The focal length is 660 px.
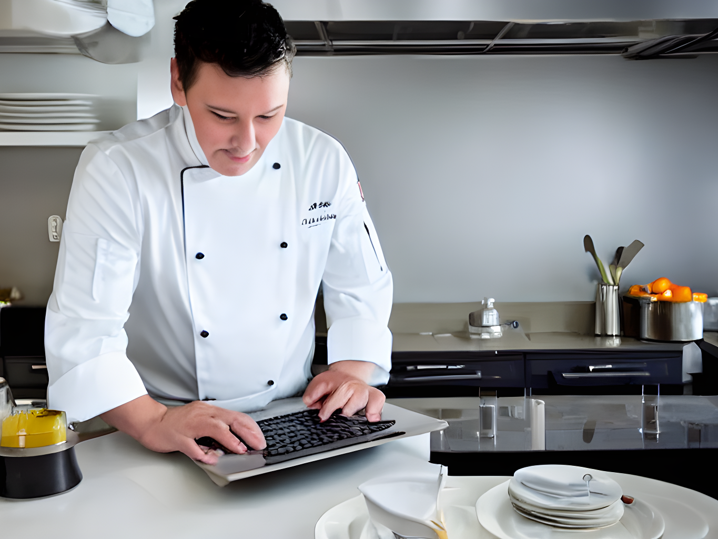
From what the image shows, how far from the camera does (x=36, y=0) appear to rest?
2.50 m

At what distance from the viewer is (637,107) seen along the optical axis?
305 centimetres

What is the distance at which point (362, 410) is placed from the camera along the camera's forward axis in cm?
117

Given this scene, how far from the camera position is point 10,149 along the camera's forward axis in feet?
9.36

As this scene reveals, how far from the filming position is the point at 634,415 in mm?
1330

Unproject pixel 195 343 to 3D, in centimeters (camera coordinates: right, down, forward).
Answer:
(-35, 16, 141)

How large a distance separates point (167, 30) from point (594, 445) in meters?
2.17

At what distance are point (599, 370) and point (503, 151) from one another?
3.61 feet

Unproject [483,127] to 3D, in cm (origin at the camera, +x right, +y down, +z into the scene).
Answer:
(58, -66, 305)

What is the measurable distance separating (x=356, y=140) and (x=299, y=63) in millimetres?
434

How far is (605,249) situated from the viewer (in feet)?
10.1

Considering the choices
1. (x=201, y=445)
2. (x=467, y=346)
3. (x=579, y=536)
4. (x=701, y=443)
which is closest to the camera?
(x=579, y=536)

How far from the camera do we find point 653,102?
9.98 ft

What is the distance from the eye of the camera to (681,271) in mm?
3099

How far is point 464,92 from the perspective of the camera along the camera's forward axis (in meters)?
3.03

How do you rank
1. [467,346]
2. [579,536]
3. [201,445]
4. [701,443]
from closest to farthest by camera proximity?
[579,536], [201,445], [701,443], [467,346]

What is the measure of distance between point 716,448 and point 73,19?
2.54 m

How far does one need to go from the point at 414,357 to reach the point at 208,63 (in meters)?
1.65

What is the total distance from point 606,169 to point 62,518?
111 inches

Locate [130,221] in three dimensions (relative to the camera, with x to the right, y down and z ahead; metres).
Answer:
(-0.45, -0.10, 1.31)

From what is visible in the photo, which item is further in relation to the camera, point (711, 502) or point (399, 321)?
point (399, 321)

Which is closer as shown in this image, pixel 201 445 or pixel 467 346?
pixel 201 445
